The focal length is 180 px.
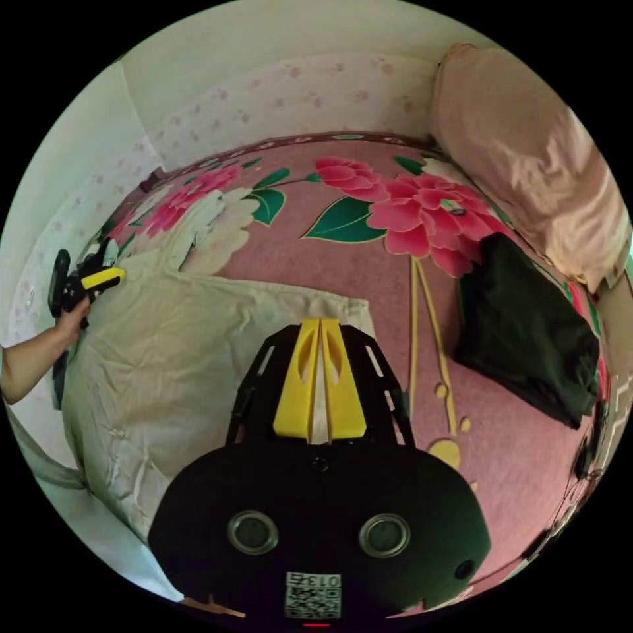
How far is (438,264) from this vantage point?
0.297 metres

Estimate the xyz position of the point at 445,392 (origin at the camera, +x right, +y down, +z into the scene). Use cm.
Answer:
(17.1, 9.4, 20.2)

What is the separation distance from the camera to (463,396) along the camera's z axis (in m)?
0.193

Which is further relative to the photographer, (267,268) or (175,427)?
(267,268)

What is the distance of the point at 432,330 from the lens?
0.244 m

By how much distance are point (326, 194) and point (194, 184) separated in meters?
0.899

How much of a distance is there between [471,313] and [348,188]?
0.455 m

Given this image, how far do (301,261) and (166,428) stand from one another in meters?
0.370

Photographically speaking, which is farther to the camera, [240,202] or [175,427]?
[240,202]

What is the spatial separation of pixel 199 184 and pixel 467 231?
1205mm

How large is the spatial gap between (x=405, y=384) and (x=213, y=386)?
26.3 centimetres

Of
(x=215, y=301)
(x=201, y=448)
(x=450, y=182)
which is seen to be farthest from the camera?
(x=450, y=182)

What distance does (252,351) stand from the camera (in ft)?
0.823

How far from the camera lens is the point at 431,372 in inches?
8.57

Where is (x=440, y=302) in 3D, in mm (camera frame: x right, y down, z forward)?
(201, -31, 262)

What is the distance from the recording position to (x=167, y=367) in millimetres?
250

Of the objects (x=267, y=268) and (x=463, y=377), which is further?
(x=267, y=268)

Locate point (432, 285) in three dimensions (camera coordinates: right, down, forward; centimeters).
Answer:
(19.7, -6.3, 27.9)

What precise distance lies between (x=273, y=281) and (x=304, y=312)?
97 mm

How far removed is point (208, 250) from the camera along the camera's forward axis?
390 mm

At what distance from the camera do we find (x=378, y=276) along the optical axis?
11.74 inches

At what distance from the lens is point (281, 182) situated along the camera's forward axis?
0.517 m

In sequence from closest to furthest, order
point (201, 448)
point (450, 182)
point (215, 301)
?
point (201, 448) < point (215, 301) < point (450, 182)
